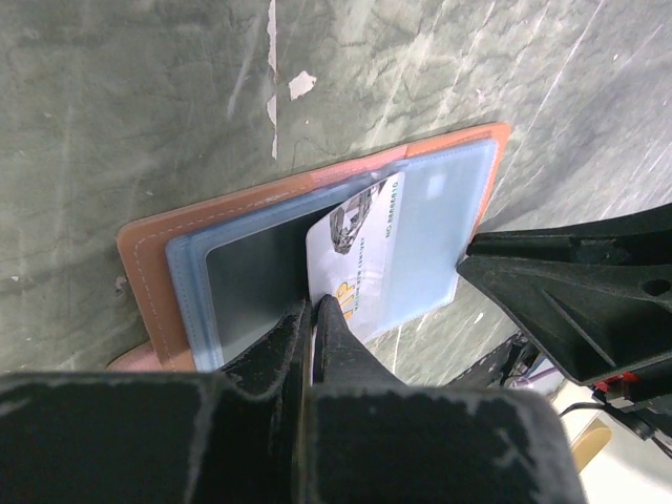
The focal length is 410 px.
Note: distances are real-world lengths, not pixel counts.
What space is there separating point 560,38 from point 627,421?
0.382 m

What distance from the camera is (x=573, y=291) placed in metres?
0.183

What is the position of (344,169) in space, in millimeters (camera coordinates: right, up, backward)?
(3, 28, -137)

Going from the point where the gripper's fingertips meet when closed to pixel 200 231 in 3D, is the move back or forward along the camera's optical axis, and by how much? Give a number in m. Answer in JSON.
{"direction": "back", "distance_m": 0.037}

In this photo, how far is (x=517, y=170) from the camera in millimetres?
219

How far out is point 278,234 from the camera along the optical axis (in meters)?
0.129

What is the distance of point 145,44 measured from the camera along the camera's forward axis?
85 mm

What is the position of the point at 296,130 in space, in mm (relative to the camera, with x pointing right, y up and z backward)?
(-11, 36, -120)

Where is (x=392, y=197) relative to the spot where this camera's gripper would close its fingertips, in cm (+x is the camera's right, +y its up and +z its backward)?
(2.0, 4.0, -0.4)

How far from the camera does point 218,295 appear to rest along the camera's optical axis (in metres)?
0.127

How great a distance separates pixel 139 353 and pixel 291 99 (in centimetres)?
9.0

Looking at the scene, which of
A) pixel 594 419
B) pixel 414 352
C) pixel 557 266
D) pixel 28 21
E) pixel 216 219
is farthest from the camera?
pixel 594 419

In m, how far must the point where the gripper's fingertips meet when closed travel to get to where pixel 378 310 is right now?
0.049

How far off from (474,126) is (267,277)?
10.9 centimetres

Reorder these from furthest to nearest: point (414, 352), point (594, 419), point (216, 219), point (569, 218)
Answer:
1. point (594, 419)
2. point (569, 218)
3. point (414, 352)
4. point (216, 219)

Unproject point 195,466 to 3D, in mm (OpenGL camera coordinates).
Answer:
(-11, -17, -32)

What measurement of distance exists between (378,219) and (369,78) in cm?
5.0

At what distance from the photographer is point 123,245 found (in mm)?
104

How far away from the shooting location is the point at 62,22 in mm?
76

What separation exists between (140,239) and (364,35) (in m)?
0.084

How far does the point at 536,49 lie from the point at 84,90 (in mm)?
171

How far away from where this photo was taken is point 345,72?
120mm

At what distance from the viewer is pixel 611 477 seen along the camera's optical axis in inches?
35.97

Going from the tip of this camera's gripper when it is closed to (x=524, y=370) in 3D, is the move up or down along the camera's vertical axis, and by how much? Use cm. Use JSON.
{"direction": "down", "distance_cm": 10.2}

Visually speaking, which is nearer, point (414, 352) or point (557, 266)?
point (557, 266)

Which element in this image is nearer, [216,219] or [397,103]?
[216,219]

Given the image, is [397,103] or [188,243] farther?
[397,103]
